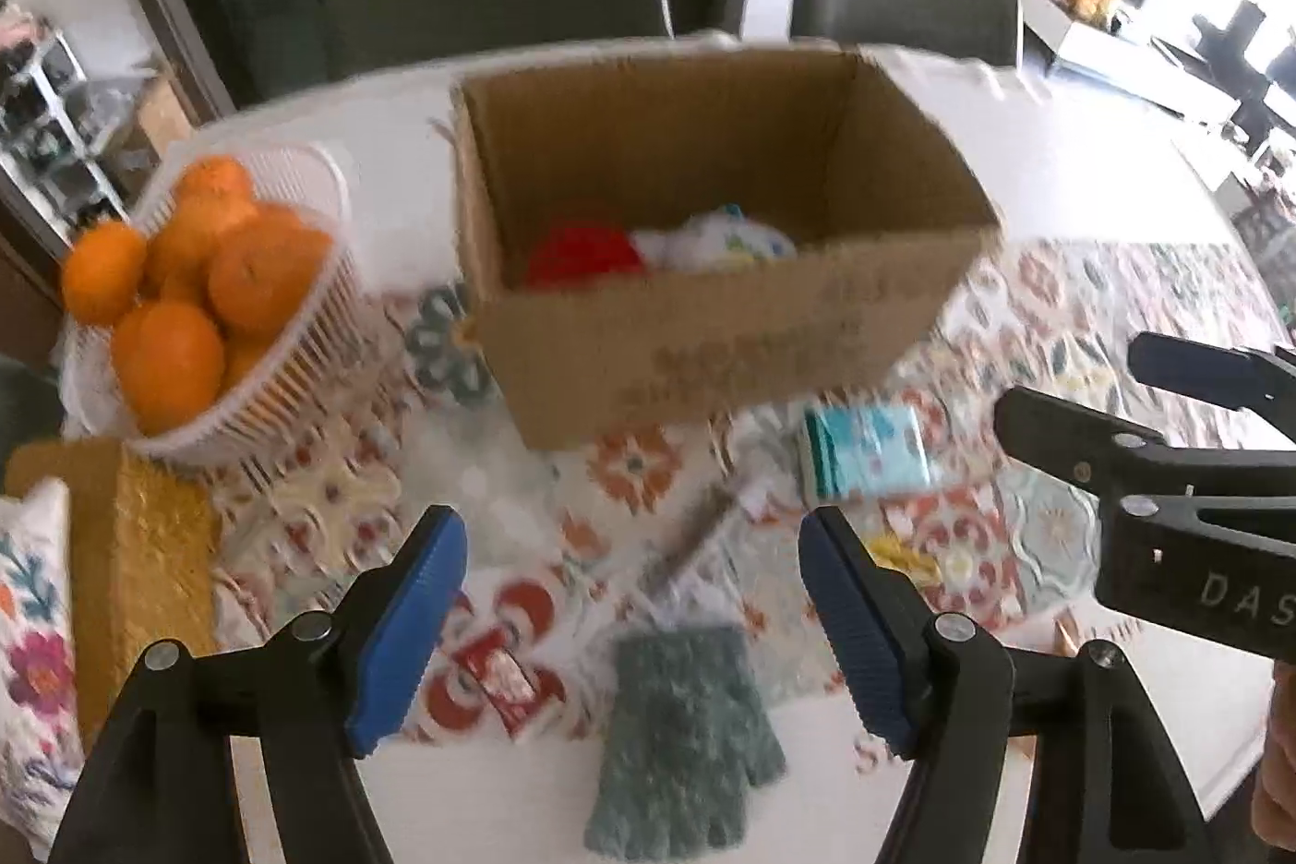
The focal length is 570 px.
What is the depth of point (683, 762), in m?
0.218
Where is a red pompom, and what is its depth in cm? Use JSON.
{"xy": [574, 255], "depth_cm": 29.3}
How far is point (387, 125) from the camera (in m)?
0.456
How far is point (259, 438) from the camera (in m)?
0.298
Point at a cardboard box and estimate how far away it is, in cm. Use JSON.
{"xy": [805, 138], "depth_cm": 32.6}
